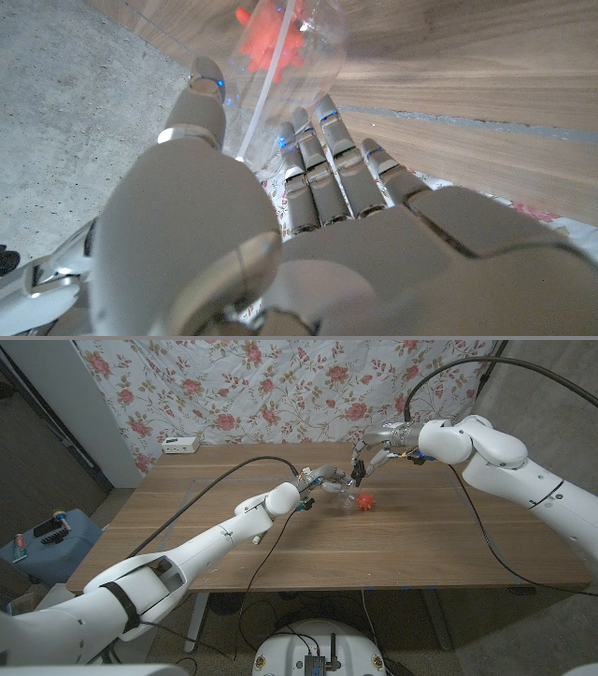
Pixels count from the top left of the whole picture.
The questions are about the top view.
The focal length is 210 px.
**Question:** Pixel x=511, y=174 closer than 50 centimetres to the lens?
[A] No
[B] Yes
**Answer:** B

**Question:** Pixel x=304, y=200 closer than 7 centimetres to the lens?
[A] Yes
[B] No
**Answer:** B

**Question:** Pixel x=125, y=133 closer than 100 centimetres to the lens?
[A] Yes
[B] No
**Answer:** A

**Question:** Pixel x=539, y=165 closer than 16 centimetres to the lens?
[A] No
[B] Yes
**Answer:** A

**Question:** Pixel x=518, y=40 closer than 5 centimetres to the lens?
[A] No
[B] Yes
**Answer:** A

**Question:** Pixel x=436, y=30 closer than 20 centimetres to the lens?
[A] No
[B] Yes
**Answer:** B

